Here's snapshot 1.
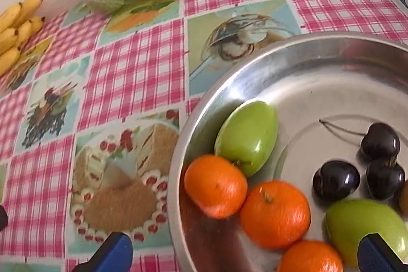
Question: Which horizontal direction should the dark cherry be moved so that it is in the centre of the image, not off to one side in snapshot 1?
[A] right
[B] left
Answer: [B]

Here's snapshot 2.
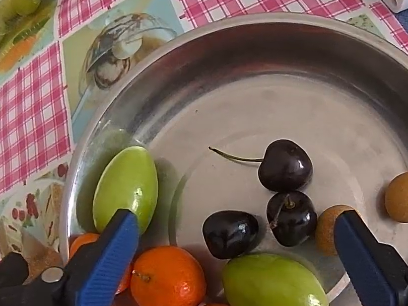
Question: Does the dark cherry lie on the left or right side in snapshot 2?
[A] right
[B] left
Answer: [A]

